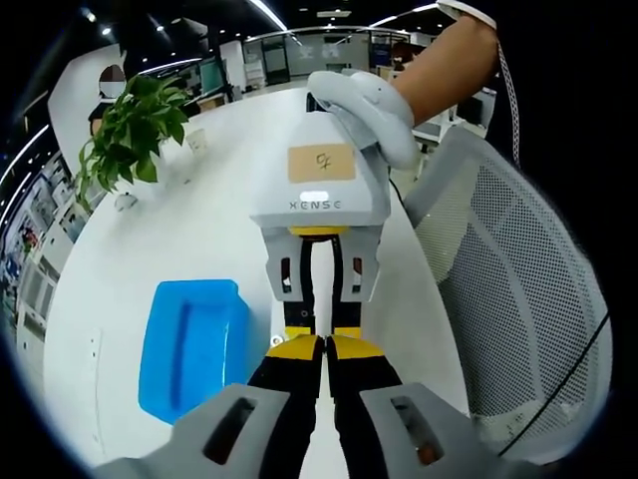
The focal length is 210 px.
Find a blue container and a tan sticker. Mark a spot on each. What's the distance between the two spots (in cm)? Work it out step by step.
Blue container: at (195, 344), depth ~ 20.2 cm
Tan sticker: at (317, 162), depth ~ 8.8 cm
Offset in the image plane ~ 22.6 cm
Depth offset = 20.2 - 8.8 = 11.4 cm
Total distance = sqrt(offset in the image plane**2 + depth offset**2) = sqrt(22.6**2 + 11.4**2) = 25.3 cm
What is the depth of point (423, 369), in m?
0.173
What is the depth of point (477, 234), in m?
0.233
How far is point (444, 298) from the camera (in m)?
0.294
